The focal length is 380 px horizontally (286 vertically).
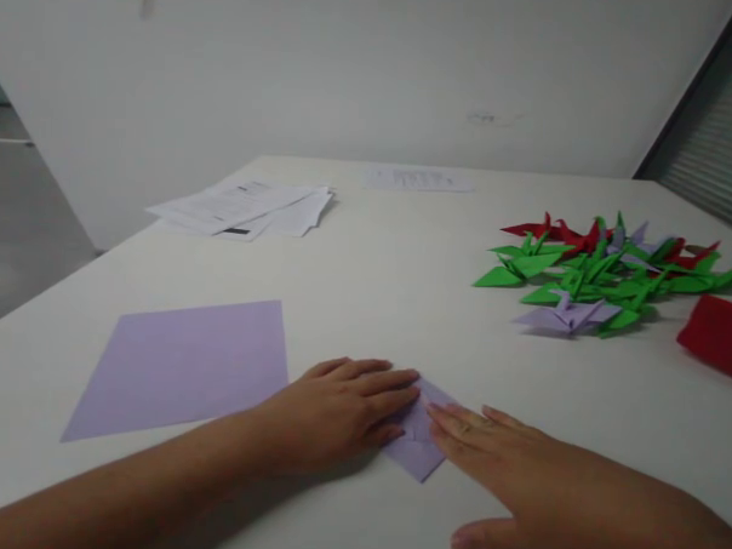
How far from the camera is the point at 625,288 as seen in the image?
53.6 centimetres

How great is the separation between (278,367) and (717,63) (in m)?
1.312

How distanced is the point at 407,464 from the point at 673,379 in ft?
1.080

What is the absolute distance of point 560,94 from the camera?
1.018 meters

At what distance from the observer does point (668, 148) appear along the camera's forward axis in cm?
100.3

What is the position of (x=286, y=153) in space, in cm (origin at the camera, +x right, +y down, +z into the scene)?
(-24.1, -48.1, 111.2)

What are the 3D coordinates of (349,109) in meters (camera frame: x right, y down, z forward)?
(-0.051, -0.645, 1.074)

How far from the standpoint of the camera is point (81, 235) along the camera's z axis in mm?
1432

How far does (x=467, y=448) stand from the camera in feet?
1.101

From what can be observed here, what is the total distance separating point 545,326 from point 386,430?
267 millimetres

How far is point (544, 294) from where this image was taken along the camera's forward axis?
53.0 cm

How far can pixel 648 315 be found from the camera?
0.533m

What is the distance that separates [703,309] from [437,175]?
2.184ft

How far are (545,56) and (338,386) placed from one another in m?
1.240

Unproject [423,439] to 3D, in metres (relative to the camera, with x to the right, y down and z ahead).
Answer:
(0.053, 0.199, 0.376)

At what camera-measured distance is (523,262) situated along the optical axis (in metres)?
0.577

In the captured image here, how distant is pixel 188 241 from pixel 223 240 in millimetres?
55

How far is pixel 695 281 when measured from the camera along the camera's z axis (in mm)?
575
